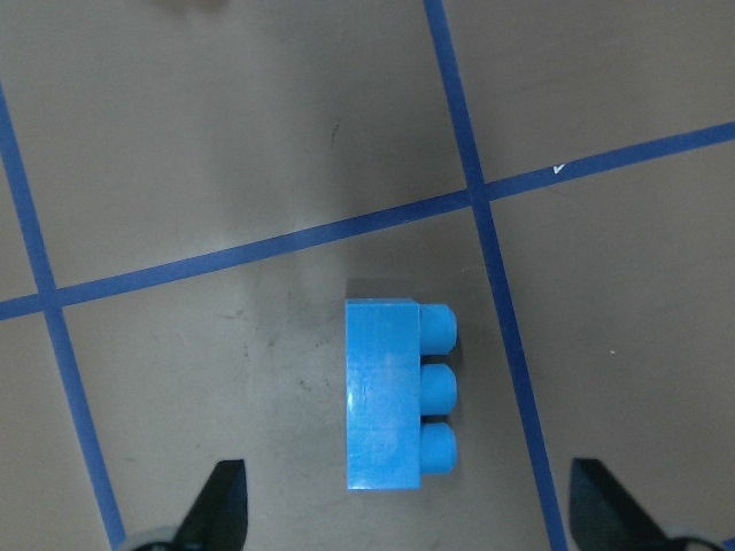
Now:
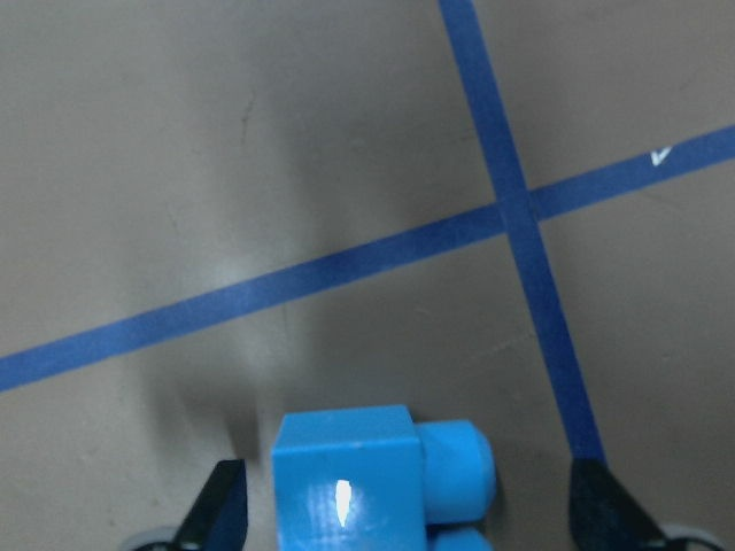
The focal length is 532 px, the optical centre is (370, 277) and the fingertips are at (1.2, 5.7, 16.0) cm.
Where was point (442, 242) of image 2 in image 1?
[436, 209]
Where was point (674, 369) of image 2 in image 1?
[560, 288]
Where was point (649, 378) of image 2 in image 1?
[545, 292]
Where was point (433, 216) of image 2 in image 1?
[432, 194]
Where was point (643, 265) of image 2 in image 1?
[546, 229]
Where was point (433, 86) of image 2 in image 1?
[436, 123]
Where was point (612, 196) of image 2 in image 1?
[531, 189]
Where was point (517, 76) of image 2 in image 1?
[482, 120]
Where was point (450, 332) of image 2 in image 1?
[438, 259]
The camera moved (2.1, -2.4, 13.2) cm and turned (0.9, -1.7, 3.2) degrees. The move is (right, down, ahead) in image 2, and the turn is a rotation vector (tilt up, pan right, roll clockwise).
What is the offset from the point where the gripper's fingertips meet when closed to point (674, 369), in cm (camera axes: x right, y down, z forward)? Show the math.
Match in image 1: (560, 288)
Lens distortion: small
With the camera's turn undone = (560, 288) rotated by (-0.9, 1.7, -3.2) degrees = (579, 285)
Parallax in x = 579 - 674 = -95 px
Pixels from centre = 579 - 370 = 209 px
Depth = (focal length * move right - pixels from centre * move ahead) / parallax = (532 * 2.1 - 209 * 13.2) / (-95) = (1117.2 - 2758.8) / (-95) = -1641.6 / (-95) = 17.3 cm
Right of the camera = (x - centre x) * depth / focal length = (674 - 370) * 17.3 / 532 = 9.9 cm
Down from the camera = (y - centre y) * depth / focal length = (369 - 277) * 17.3 / 532 = 3.0 cm
From the fingertips = (right, down, depth) - fingertips = (9.9, 3.0, 17.3) - (1.2, 5.7, 16.0) = (8.7, -2.7, 1.3) cm
Between the fingers? no
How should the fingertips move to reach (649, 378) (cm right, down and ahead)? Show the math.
Match in image 1: (545, 292)
Lens distortion: small
With the camera's turn undone = (545, 292) rotated by (-0.9, 1.7, -3.2) degrees = (564, 290)
Parallax in y = 290 - 378 = -88 px
Pixels from centre = 290 - 277 = 13 px
Depth = (focal length * move down - pixels from centre * move ahead) / parallax = (532 * (-2.4) - 13 * 13.2) / (-88) = (-1276.8 - 171.6) / (-88) = -1448.4 / (-88) = 16.5 cm
Right of the camera = (x - centre x) * depth / focal length = (649 - 370) * 16.5 / 532 = 8.7 cm
Down from the camera = (y - centre y) * depth / focal length = (378 - 277) * 16.5 / 532 = 3.1 cm
From the fingertips = (right, down, depth) - fingertips = (8.7, 3.1, 16.5) - (1.2, 5.7, 16.0) = (7.5, -2.6, 0.5) cm
Between the fingers? no
